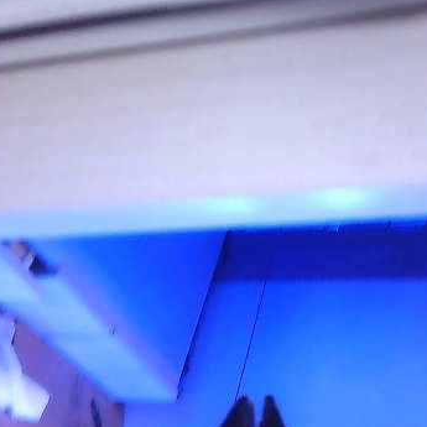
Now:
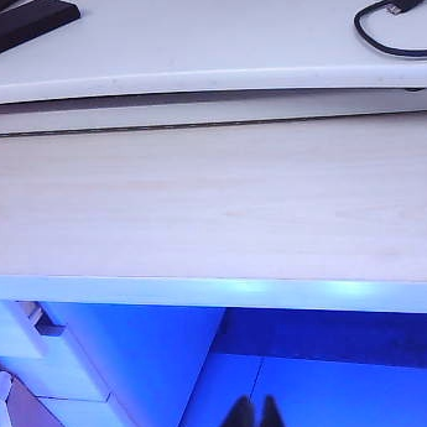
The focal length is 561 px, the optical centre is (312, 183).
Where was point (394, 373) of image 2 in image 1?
[393, 287]
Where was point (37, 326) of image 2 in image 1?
[31, 268]
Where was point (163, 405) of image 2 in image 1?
[171, 335]
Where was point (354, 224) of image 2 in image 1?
[337, 133]
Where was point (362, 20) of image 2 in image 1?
out of view
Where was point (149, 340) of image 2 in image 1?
[149, 276]
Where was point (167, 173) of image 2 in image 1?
[138, 98]
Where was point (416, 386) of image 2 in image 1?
[415, 297]
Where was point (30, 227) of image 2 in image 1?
[0, 165]
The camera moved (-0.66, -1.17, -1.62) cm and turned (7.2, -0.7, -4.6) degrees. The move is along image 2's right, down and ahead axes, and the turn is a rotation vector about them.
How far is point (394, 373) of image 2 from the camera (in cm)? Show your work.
In image 1: (393, 287)
Lens distortion: small
Corrected for the turn = (393, 287) rotated by (-7.2, 0.7, 4.6) degrees = (391, 369)
Shift in y = 369 - 373 = -4 px, too small to triangulate
Estimated depth ~ 108.9 cm
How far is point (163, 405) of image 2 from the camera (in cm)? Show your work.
In image 1: (171, 335)
Lens distortion: small
Corrected for the turn = (171, 335) rotated by (-7.2, 0.7, 4.6) degrees = (157, 401)
Shift in x = 157 - 163 = -6 px, too small to triangulate
Estimated depth ~ 105.6 cm
